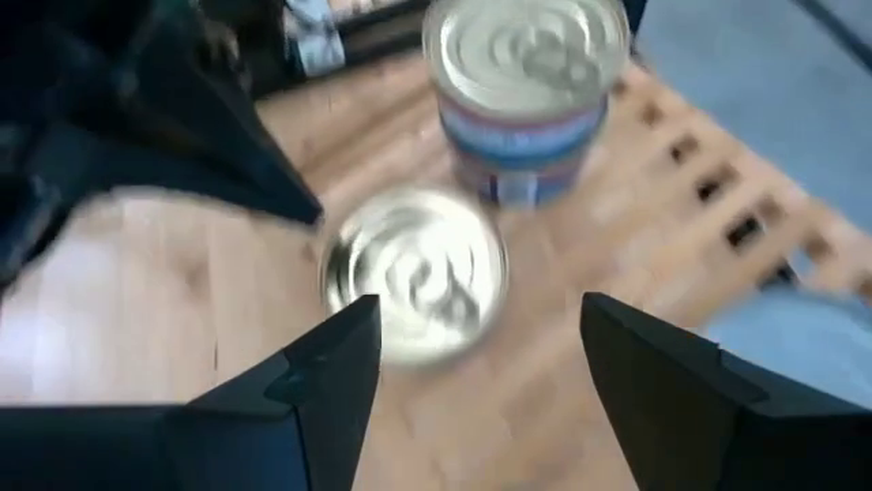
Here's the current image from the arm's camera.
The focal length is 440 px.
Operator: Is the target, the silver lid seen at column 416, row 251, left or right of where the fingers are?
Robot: Left
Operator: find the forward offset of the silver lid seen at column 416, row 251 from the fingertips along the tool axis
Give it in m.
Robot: About 0.09 metres
